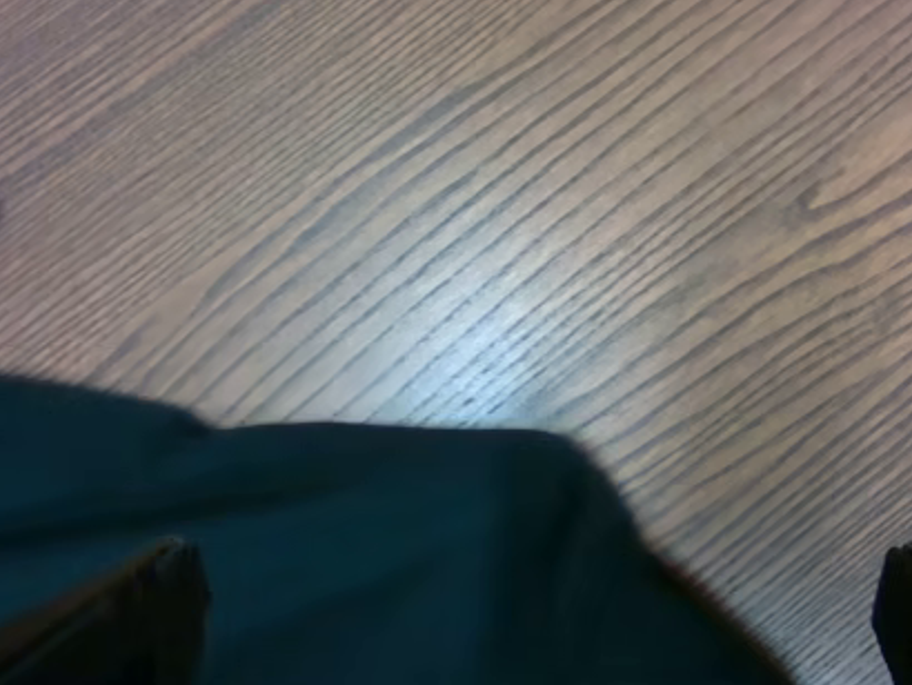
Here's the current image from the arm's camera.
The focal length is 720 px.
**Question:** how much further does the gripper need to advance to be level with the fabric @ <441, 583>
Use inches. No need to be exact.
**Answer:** 5

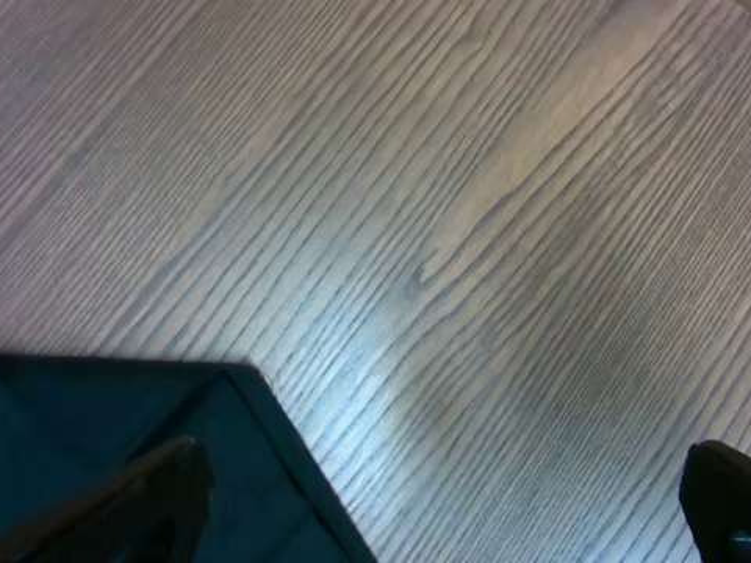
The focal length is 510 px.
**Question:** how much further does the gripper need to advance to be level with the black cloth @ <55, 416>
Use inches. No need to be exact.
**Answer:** 6

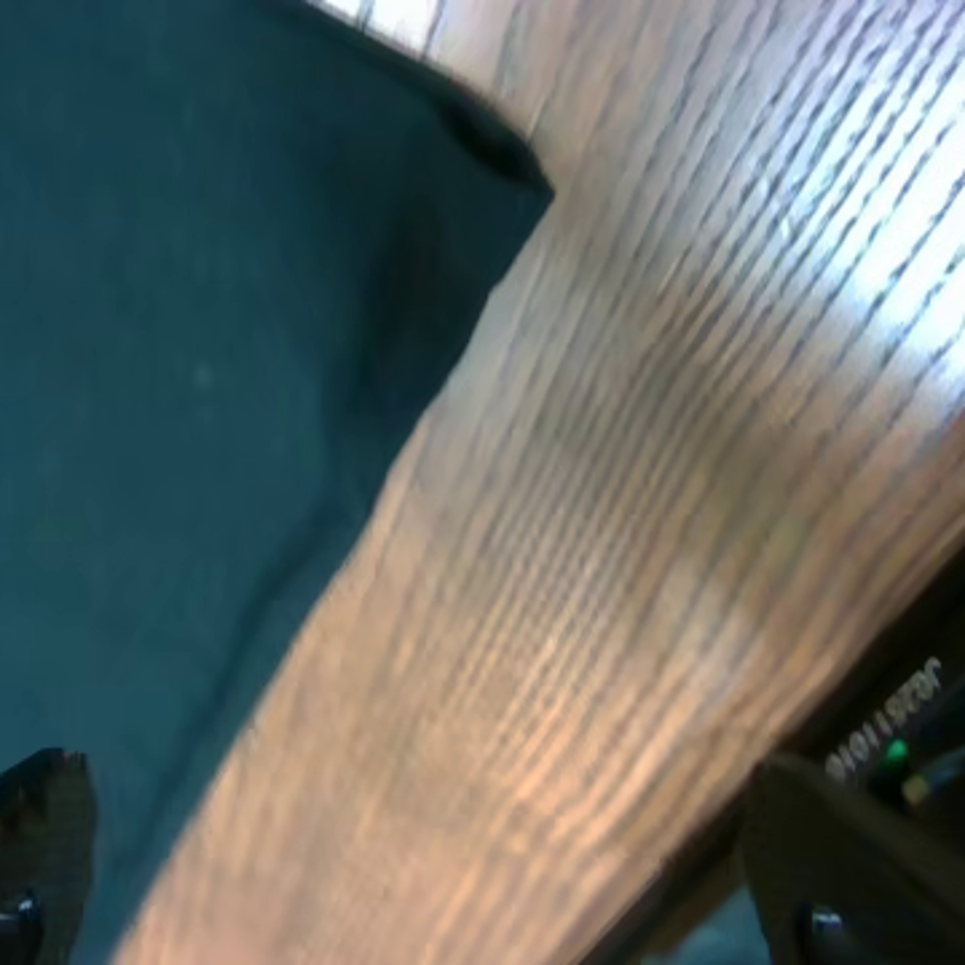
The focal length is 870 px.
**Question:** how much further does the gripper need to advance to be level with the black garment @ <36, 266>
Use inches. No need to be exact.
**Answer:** 4

